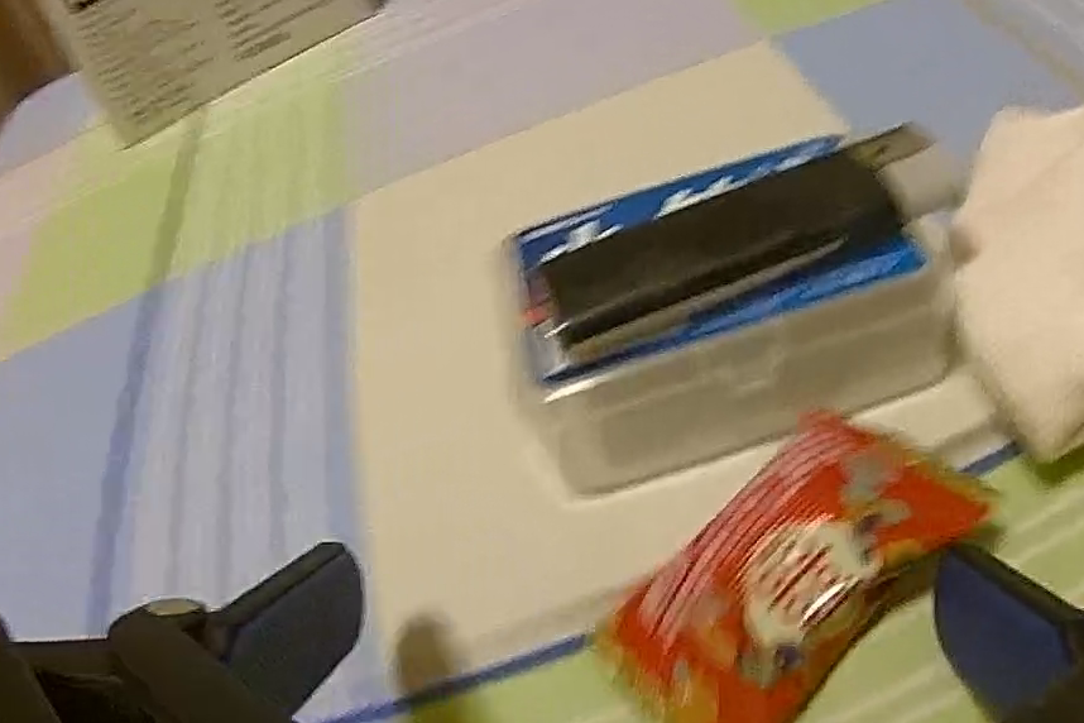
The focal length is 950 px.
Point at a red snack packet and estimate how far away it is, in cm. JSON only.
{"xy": [742, 626], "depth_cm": 14.3}
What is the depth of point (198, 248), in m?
0.285
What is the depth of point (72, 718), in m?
0.082
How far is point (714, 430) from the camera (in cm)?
17.7
